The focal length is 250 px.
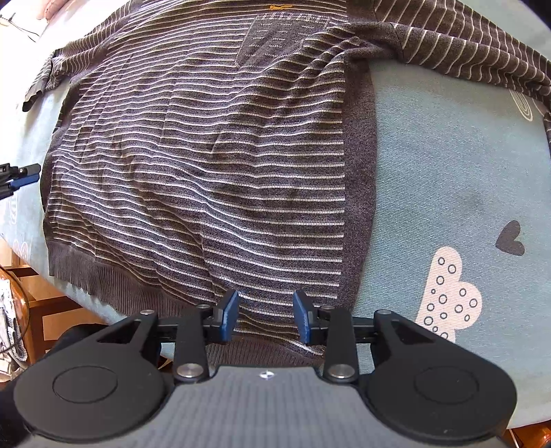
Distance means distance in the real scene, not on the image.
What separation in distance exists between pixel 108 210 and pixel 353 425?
1.047 ft

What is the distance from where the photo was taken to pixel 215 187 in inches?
9.14

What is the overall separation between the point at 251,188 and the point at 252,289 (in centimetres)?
8.8

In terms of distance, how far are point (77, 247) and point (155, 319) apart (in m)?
0.312

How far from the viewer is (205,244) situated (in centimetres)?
22.9

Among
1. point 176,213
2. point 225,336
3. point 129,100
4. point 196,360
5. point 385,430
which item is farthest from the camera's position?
point 129,100

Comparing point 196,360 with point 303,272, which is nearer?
point 196,360

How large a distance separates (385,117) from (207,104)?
180 mm

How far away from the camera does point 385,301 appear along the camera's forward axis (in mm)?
193

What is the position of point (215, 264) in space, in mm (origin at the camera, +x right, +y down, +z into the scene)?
(-46, 24, 226)

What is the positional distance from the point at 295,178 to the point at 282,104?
7.3cm

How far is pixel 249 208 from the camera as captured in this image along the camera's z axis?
0.224m

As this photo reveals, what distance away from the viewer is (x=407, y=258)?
0.189 m

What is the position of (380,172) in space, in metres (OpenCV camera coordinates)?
(0.095, -0.054, 0.195)

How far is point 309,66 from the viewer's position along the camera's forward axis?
196 mm

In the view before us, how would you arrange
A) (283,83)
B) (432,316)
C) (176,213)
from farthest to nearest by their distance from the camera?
1. (176,213)
2. (283,83)
3. (432,316)

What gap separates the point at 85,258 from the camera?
29.0cm

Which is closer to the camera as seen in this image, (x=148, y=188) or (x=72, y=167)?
(x=148, y=188)

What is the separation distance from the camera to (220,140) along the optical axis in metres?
0.230

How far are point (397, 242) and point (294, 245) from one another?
8.6 centimetres

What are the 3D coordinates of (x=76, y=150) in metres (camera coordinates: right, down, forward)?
(-0.293, -0.133, 0.300)

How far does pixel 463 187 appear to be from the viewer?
0.174 metres

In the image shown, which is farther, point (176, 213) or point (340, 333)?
point (176, 213)
